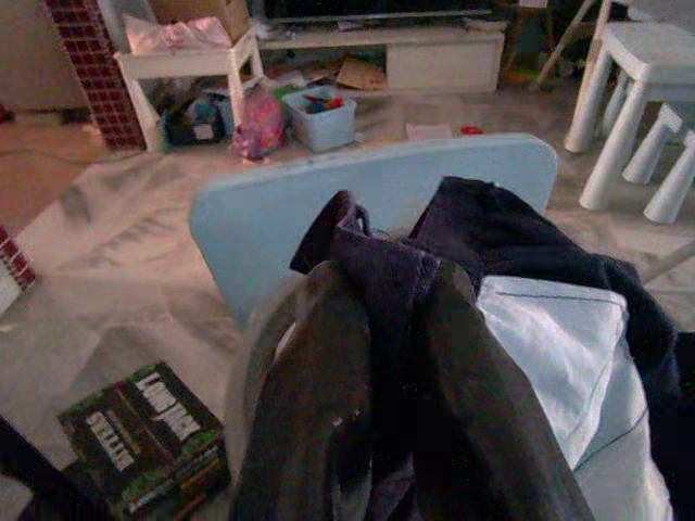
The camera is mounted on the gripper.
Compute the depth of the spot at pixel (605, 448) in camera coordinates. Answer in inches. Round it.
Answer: Roughly 6 in.
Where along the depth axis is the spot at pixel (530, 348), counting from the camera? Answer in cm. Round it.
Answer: It's 13 cm away.
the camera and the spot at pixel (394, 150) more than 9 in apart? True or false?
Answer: True.
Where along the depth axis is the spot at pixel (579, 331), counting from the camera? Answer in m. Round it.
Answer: It's 0.15 m away.
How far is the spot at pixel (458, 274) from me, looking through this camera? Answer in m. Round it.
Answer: The camera is 0.08 m from the spot at pixel (458, 274).
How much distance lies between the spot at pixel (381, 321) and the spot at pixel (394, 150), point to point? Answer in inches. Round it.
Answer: About 14 in, straight-line.
